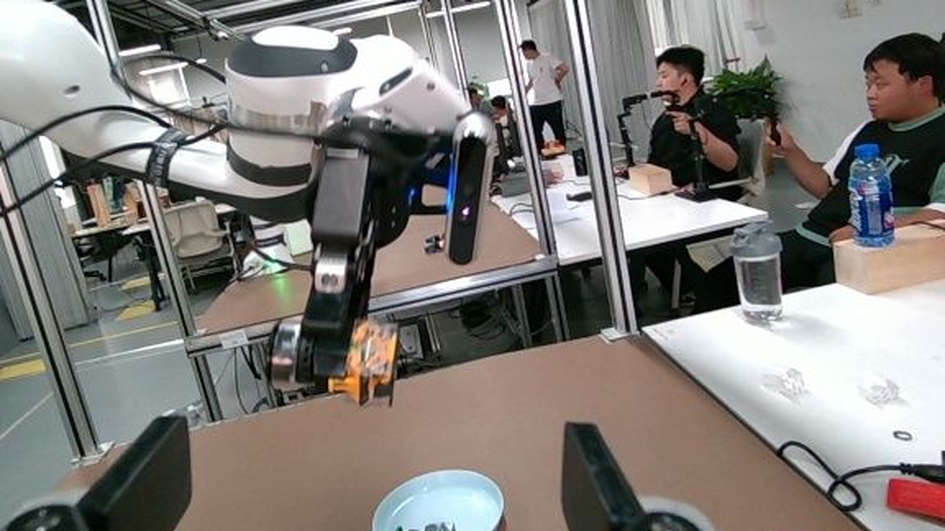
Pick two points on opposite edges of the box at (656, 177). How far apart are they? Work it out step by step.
Real span ≈ 16.9 cm
Edge pixels: (631, 182), (670, 175)
Span in the image = √((670 - 631)² + (182 - 175)²) = 40 px
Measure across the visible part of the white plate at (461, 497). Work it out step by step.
Real span ≈ 17.8 cm
Edge pixels: (373, 519), (499, 519)
Span in the image = 499 - 373 = 126 px
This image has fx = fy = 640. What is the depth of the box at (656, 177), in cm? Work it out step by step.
Depth = focal length × real span / span in the image = 640 × 16.9 / 40 = 270.4 cm
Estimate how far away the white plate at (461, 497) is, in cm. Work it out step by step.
Depth = focal length × real span / span in the image = 640 × 17.8 / 126 = 90.4 cm
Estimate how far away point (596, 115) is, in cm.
127.2
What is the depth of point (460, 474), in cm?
94.9
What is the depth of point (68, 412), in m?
1.330
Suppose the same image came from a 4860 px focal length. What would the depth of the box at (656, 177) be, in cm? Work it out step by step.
Depth = focal length × real span / span in the image = 4860 × 16.9 / 40 = 2053.3 cm
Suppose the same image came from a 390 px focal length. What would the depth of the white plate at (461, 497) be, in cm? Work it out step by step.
Depth = focal length × real span / span in the image = 390 × 17.8 / 126 = 55.1 cm
